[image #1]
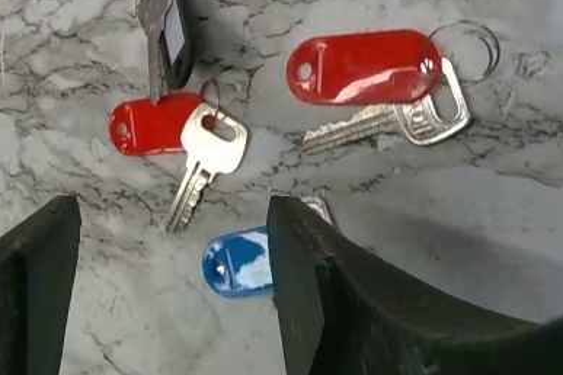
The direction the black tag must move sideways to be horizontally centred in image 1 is right.
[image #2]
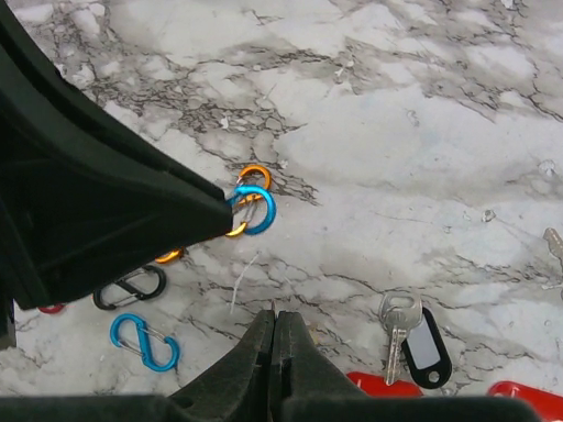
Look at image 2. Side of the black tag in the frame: right.
